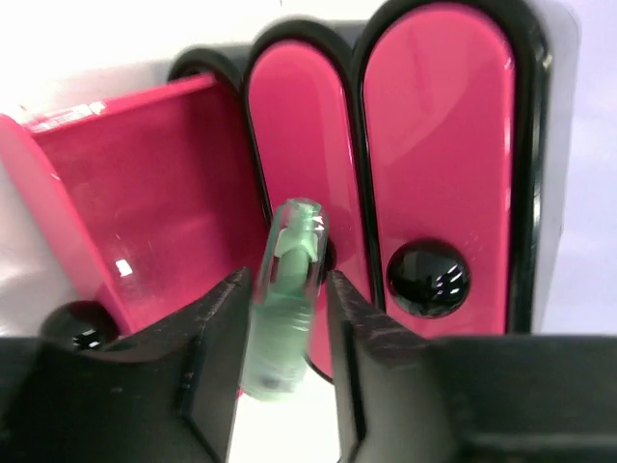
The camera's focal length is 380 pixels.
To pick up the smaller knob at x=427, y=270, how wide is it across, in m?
Close to 0.030 m.
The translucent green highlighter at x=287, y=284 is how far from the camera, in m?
It's 0.153 m away.
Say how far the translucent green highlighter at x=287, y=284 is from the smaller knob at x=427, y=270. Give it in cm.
About 5.4 cm, straight-line.
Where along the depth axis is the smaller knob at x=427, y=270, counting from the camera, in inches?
The smaller knob at x=427, y=270 sits about 5.3 in away.
